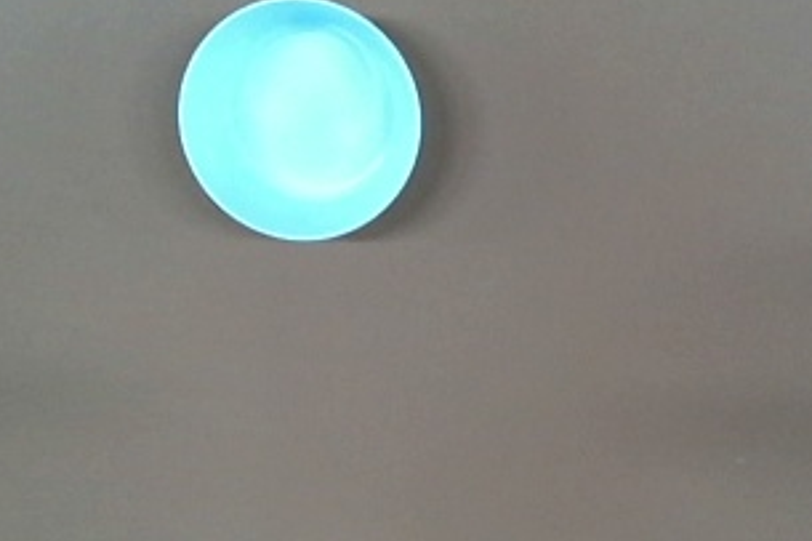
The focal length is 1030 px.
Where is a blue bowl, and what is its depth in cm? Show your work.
Pixel: (299, 107)
Endpoints: (179, 118), (419, 118)
Span in the image = 419 - 179 = 240 px
Actual span ≈ 11.9 cm
Depth = focal length * actual span / span in the image = 1030 * 11.9 / 240 = 51.1 cm
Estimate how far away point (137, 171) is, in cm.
56.1
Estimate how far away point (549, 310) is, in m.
0.580
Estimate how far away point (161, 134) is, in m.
0.555
